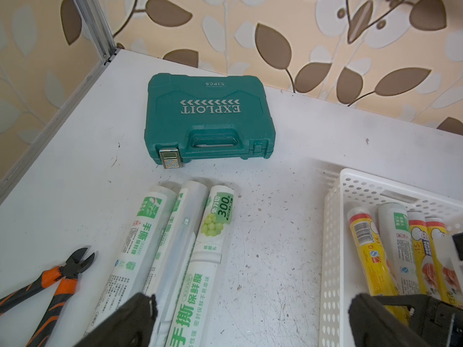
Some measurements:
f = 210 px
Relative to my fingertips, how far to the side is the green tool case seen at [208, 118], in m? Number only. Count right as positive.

-0.085

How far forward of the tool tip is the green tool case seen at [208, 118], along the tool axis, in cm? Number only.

35.2

